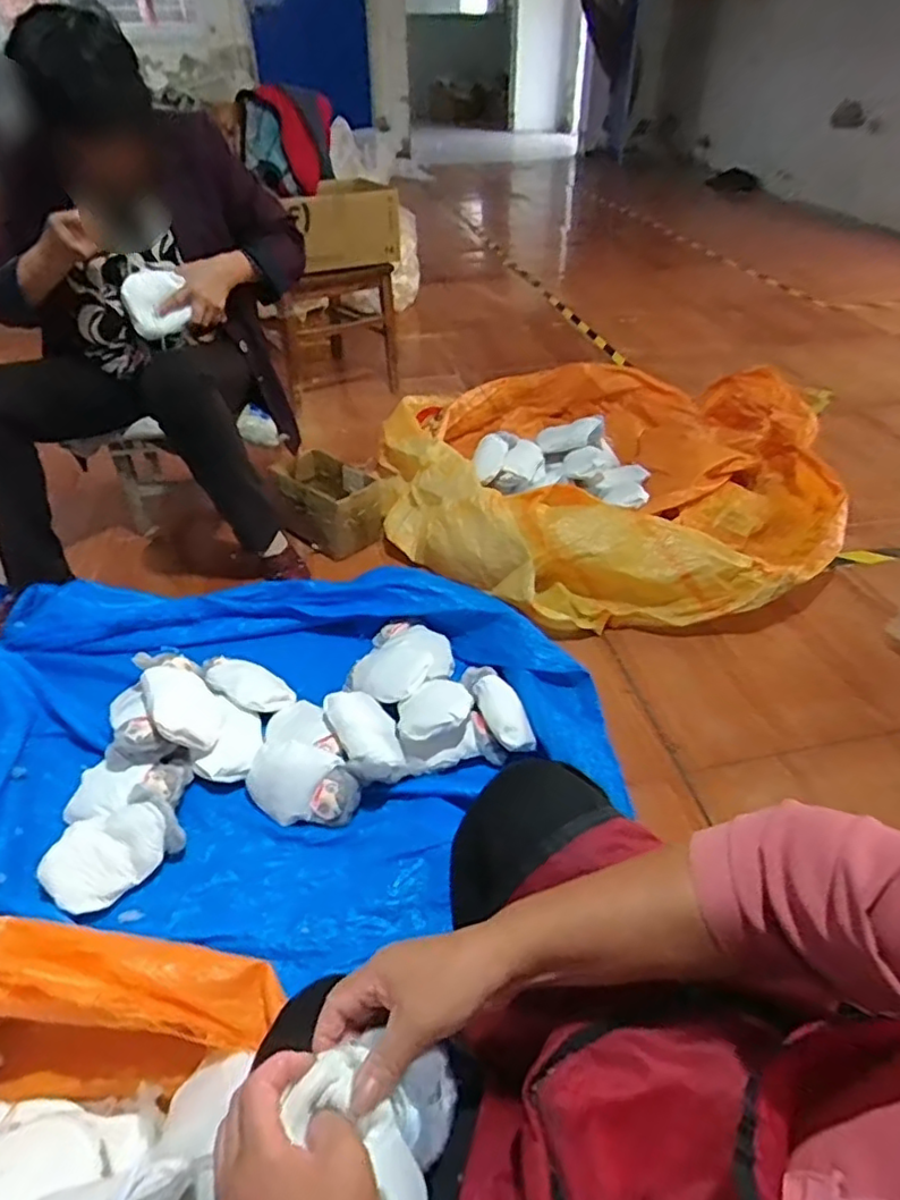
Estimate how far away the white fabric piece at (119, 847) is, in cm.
99.6
